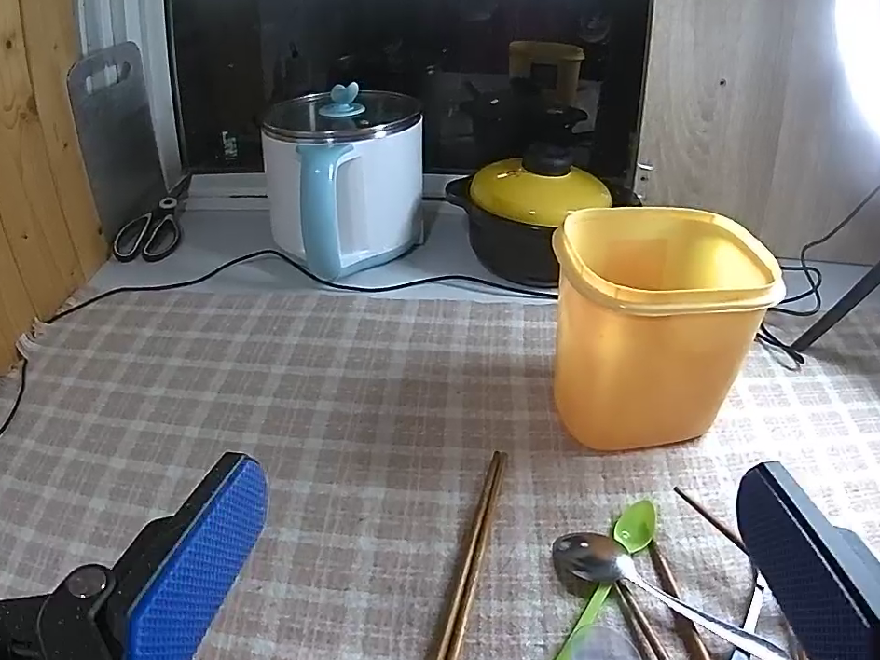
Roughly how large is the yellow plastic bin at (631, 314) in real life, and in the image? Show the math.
True span ≈ 17.2 cm
Edges: (668, 208), (668, 443)
Apparent span = 443 - 208 = 235 px
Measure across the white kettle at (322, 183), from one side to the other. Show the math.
True span ≈ 15.8 cm
Edges: (267, 188), (422, 175)
Apparent span = √((422 - 267)² + (188 - 175)²) = 156 px
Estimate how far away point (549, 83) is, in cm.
68.4
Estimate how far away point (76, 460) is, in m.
0.337
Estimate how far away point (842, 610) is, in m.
0.064
